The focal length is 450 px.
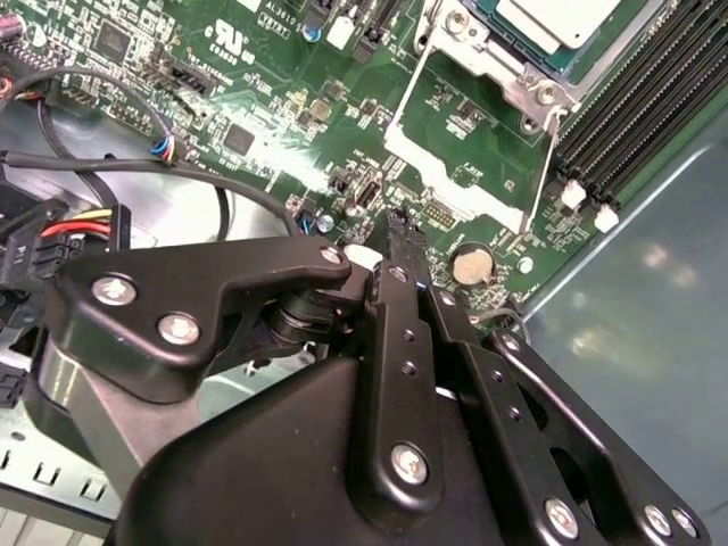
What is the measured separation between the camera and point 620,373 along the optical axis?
17.1 cm

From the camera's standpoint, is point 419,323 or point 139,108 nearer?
point 419,323

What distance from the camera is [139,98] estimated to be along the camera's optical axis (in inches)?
6.81

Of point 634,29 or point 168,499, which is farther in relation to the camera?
point 634,29

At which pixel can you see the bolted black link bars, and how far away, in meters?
[195,296], 0.078 meters

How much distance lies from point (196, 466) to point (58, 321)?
0.104 feet

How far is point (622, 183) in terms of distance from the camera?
199mm

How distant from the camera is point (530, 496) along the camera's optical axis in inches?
2.64

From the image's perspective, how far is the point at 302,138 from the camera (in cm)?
19.4

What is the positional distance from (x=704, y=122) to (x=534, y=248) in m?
0.086

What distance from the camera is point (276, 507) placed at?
5.6 centimetres

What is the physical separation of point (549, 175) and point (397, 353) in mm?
137

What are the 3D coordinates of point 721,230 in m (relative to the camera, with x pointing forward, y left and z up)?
(0.164, -0.132, 0.015)

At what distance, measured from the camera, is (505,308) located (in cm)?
23.5

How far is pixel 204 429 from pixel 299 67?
156 millimetres

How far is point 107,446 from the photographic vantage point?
6.4cm

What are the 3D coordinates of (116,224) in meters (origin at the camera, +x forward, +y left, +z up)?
(0.176, 0.097, 0.018)
